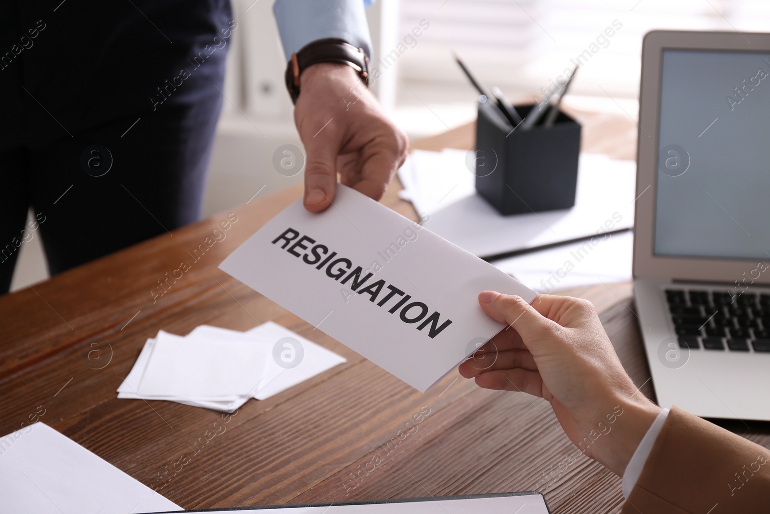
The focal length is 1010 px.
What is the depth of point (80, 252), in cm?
94.0
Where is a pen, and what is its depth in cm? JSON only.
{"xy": [487, 92], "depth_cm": 101.4}
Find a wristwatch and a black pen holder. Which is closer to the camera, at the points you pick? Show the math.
Wristwatch: pixel (325, 56), depth ≈ 82.1 cm
Black pen holder: pixel (526, 162), depth ≈ 94.6 cm
Compare the depths: 82.1 < 94.6
Closer to the camera: wristwatch
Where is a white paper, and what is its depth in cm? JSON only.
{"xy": [391, 266], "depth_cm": 66.2}
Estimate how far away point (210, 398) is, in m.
0.70
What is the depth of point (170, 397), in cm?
70.1
